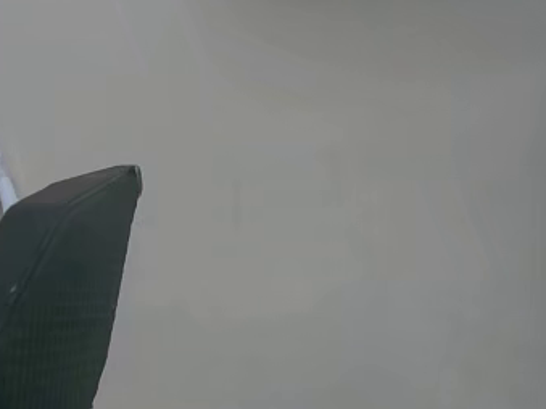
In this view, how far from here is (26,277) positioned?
66 mm

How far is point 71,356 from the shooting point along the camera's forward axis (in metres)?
0.08

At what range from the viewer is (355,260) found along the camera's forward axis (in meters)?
0.19

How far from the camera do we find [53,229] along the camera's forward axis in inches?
2.83

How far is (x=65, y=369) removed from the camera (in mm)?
74
